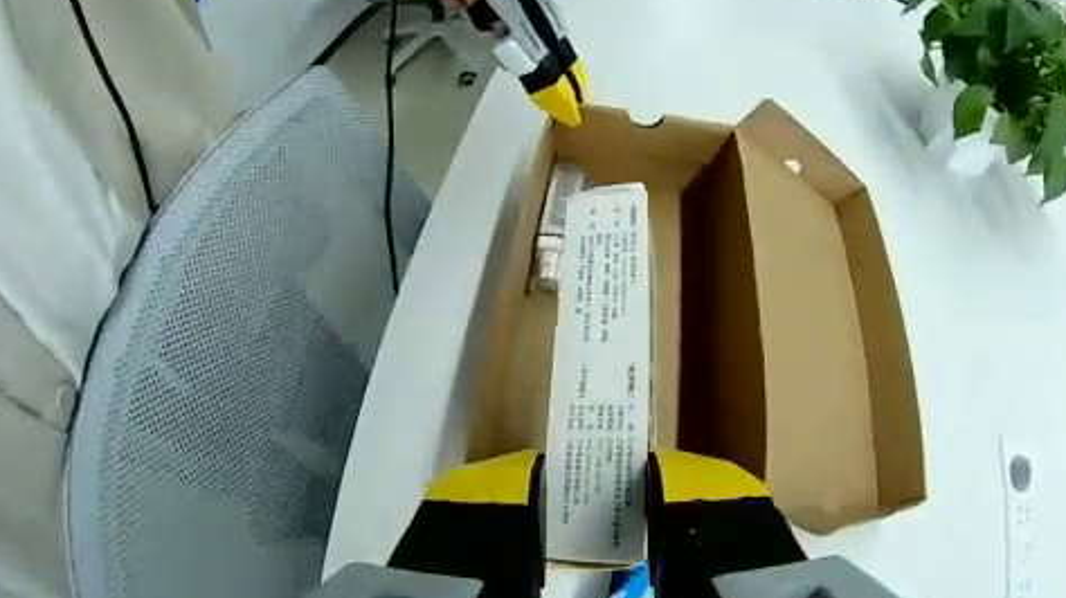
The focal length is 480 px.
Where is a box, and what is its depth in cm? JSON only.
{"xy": [797, 322], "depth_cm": 29.4}
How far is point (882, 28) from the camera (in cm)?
82.3
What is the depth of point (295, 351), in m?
0.291
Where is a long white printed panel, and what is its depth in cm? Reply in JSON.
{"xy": [599, 367], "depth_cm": 12.5}
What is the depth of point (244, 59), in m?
1.296
